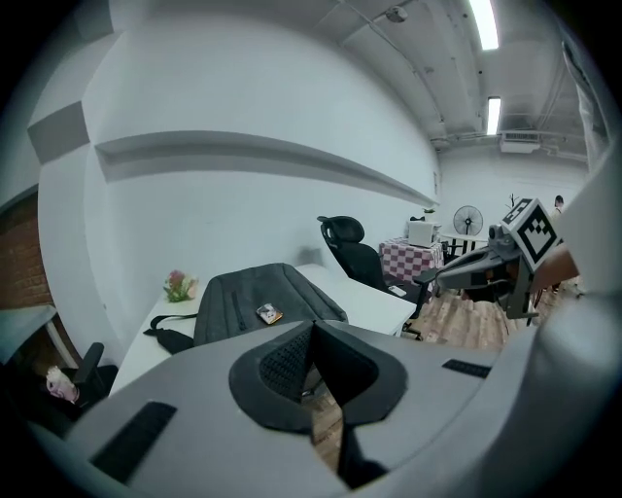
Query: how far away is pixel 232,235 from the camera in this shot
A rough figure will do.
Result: 0.8 m.
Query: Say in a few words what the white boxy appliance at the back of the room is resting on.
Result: A table with a checkered cloth
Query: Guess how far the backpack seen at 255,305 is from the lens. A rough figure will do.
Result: 0.4 m.
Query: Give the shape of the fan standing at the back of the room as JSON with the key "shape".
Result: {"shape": "round"}
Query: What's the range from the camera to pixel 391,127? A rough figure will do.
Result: 1.4 m.
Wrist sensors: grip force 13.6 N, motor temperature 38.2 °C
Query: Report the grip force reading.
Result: 13.6 N
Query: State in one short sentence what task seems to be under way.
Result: A gripper seems to be handling a small packaged item at a dark backpack on a white table.
